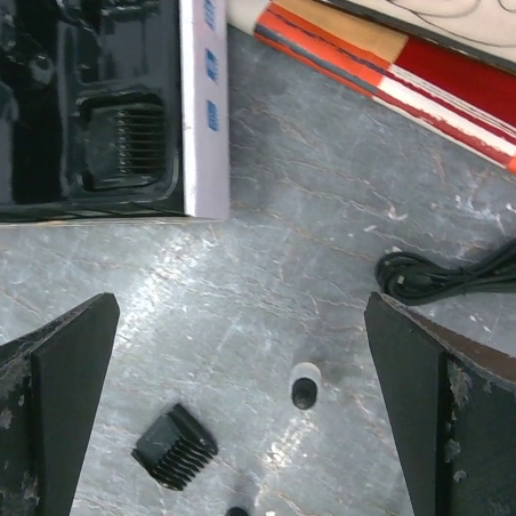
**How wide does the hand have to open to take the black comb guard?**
4.9 cm.

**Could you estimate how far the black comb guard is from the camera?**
30.9 cm.

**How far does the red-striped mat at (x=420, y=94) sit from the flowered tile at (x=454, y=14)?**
5.2 cm.

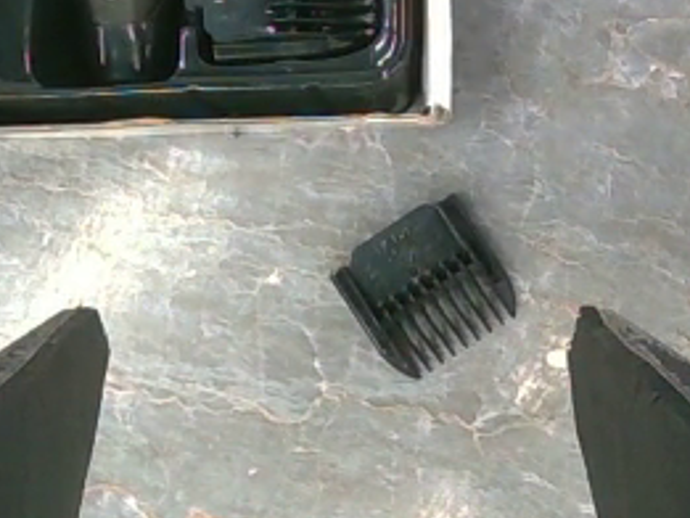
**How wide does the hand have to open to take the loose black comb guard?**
5.0 cm.

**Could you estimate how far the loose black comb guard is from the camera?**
33.9 cm.

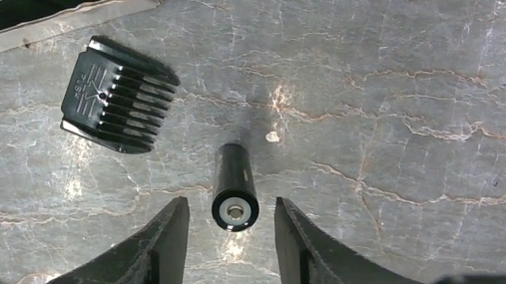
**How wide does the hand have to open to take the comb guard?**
4.8 cm.

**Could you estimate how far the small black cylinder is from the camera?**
14.8 cm.

